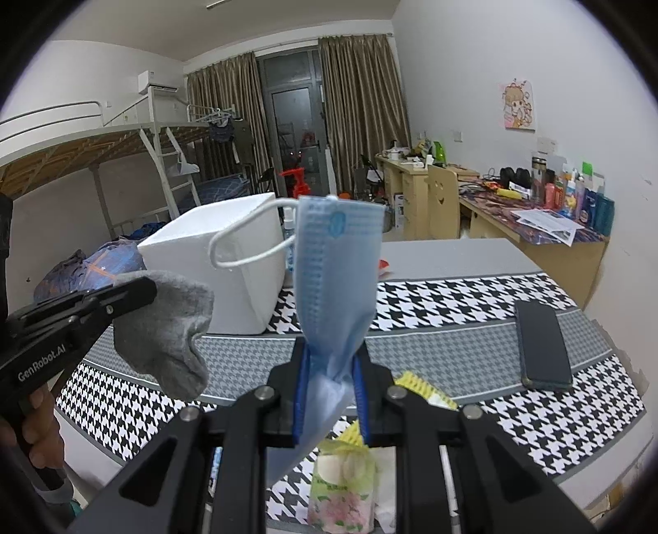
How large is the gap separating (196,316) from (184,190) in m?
3.678

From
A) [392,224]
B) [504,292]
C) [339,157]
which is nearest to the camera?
[504,292]

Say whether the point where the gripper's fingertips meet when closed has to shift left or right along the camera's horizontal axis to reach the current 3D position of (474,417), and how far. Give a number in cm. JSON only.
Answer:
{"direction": "right", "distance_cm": 4.4}

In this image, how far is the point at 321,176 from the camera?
3759mm

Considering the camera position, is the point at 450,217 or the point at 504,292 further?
the point at 450,217

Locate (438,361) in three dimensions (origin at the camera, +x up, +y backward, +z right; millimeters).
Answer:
(-95, -266, 127)

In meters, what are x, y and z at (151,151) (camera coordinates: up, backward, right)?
(0.963, -1.349, -1.333)

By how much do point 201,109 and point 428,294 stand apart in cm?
435.3

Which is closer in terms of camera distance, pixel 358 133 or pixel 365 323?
pixel 365 323

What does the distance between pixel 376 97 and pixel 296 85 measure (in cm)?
123.4

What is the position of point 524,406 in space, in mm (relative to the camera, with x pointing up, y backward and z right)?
(-135, -182, 208)

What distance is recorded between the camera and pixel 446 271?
16.89 inches

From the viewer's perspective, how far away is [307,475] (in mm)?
171

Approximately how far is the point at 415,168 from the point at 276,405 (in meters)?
1.989

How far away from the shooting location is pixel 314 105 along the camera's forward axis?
316.7 centimetres

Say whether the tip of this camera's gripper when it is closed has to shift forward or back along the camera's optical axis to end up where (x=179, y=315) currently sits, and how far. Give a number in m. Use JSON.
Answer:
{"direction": "forward", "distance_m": 0.027}

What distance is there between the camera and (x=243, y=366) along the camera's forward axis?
0.295 metres

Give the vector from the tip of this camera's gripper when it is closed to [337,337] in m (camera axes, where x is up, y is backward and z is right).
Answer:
(0.014, 0.031, 0.002)

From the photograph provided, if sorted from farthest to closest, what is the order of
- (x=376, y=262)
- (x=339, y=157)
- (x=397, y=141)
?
(x=339, y=157) → (x=397, y=141) → (x=376, y=262)

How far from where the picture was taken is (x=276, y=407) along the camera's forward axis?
7.4 cm

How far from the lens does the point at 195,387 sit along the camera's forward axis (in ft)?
0.504

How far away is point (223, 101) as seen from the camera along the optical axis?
115.09 inches

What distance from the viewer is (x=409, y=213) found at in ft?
6.456

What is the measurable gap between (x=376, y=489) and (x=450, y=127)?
2.573 meters

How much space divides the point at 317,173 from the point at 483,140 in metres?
2.794

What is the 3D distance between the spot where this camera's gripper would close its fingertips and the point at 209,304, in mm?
101

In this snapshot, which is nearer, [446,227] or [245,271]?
[245,271]
